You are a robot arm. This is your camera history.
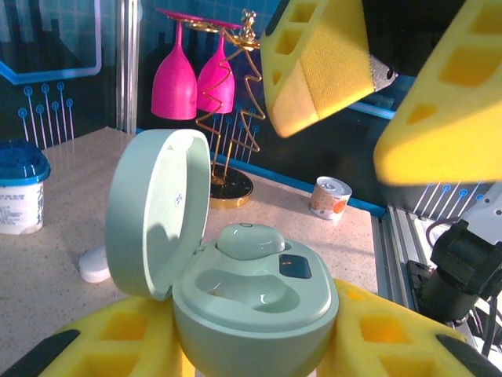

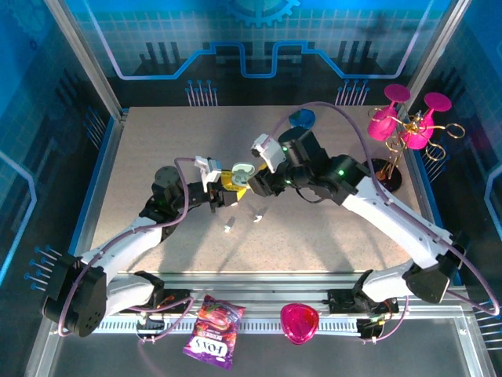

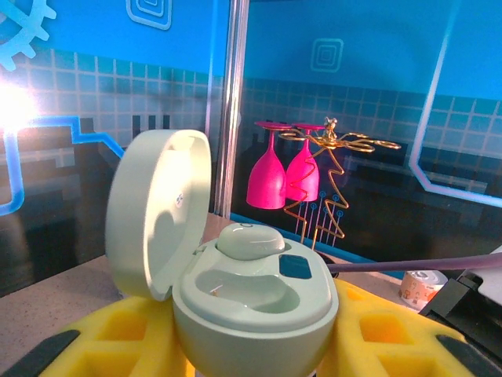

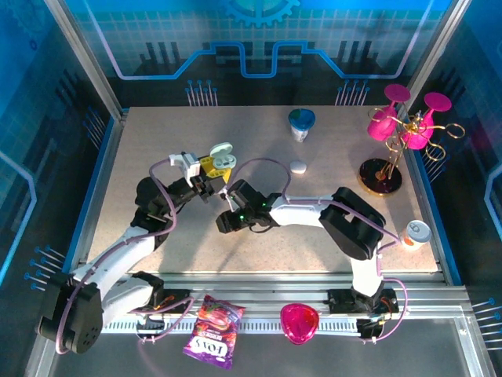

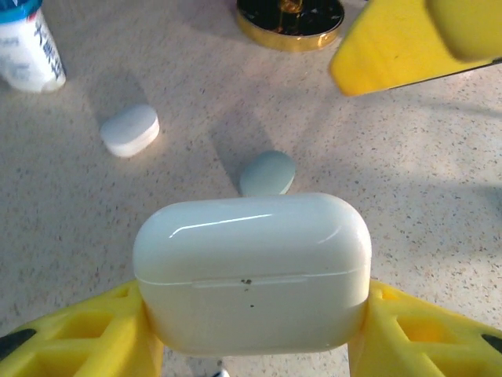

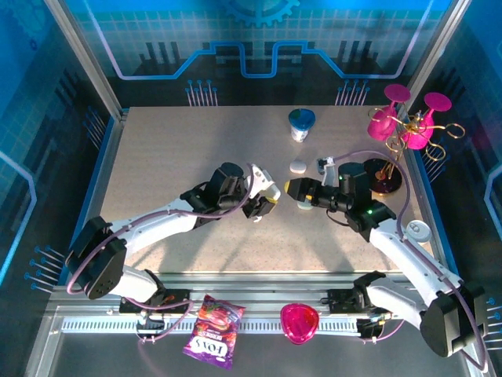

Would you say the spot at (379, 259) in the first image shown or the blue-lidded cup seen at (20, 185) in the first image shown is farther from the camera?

The spot at (379, 259) in the first image shown is the farther one.

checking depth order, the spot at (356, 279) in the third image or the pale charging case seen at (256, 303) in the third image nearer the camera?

It's the pale charging case seen at (256, 303) in the third image.

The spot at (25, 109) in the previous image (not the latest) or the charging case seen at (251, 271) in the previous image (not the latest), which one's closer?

The nearer one is the charging case seen at (251, 271) in the previous image (not the latest).

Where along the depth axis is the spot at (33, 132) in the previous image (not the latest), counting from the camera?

Maybe 322 mm.

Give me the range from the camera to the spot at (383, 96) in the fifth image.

About 373 mm.

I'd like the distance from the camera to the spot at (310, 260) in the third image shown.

88 mm, roughly.

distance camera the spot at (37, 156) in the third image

I'd estimate 503 mm.

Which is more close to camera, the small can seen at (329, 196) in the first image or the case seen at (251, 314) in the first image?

The case, it seems.

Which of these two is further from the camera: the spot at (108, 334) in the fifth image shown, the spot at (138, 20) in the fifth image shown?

I think the spot at (138, 20) in the fifth image shown.

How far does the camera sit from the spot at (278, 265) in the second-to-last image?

67 mm, roughly.

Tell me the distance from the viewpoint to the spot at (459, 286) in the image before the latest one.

Roughly 256 mm from the viewpoint.

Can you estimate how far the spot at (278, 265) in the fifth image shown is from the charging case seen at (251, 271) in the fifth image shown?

Just about 6 mm.

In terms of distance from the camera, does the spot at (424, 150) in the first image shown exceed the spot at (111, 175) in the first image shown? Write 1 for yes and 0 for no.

0

